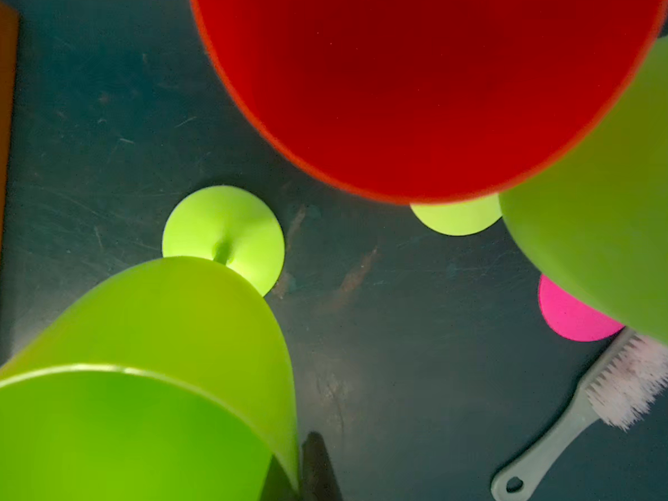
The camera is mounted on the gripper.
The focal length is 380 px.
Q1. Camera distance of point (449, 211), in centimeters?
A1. Approx. 25.0 cm.

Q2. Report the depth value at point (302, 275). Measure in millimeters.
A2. Approx. 245 mm.

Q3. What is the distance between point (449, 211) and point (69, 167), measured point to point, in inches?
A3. Approx. 9.2 in.

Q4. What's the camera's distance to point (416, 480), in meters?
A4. Approx. 0.290 m.

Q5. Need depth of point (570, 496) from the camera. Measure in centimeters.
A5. Approx. 31.3 cm.

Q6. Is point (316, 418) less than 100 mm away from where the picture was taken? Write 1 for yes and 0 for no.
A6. 0

